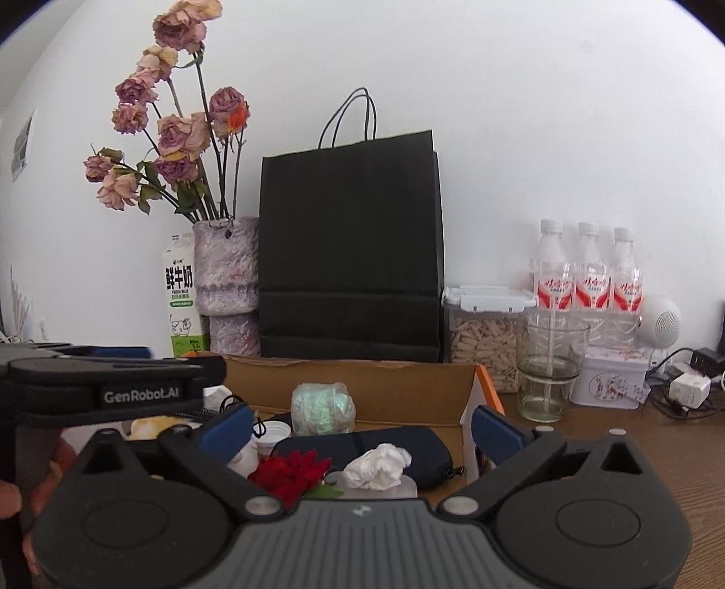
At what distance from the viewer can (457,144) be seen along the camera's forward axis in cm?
44.6

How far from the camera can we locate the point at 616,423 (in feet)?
0.966

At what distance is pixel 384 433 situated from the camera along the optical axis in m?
0.274

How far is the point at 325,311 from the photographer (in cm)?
44.7

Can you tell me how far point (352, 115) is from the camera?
1.554 feet

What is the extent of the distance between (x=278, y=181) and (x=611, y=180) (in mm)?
510

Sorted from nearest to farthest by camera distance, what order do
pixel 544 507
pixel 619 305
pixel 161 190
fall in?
pixel 544 507
pixel 619 305
pixel 161 190

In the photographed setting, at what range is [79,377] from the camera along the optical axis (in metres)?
0.087

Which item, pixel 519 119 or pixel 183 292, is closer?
pixel 519 119

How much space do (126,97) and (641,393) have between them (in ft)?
2.583

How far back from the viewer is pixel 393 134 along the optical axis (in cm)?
46.9

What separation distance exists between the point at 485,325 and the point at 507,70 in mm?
419

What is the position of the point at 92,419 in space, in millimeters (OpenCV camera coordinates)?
(-100, 34, 91)

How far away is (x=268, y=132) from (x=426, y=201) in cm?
36.0

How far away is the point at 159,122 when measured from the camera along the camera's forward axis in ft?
1.106

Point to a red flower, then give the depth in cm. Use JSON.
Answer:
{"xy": [289, 473], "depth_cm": 18.1}

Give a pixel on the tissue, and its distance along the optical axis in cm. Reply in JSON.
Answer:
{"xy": [378, 467], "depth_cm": 17.9}

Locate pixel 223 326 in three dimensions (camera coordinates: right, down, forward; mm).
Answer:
(-223, -1, 505)

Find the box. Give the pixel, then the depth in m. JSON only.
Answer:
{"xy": [363, 384], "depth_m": 0.341}

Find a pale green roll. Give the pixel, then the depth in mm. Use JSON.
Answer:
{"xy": [323, 408], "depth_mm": 289}

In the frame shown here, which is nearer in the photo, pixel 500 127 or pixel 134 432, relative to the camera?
pixel 134 432

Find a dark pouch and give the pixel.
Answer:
(363, 448)
